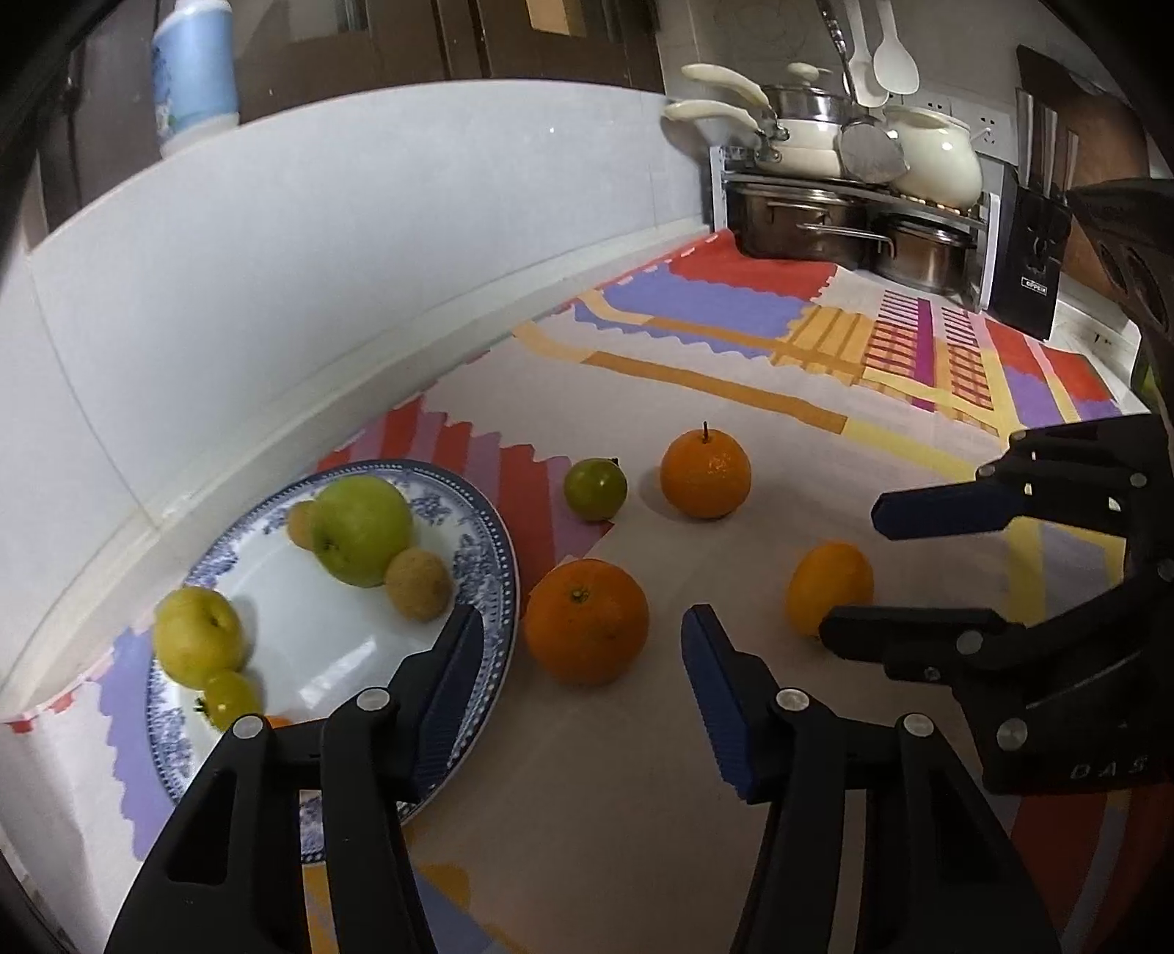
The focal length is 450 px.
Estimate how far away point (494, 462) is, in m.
0.25
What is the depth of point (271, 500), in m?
0.23
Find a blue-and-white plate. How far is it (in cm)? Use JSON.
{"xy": [323, 637], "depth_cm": 16.8}
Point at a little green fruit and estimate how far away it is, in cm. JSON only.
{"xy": [593, 485], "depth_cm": 19.1}
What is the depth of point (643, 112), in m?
0.38
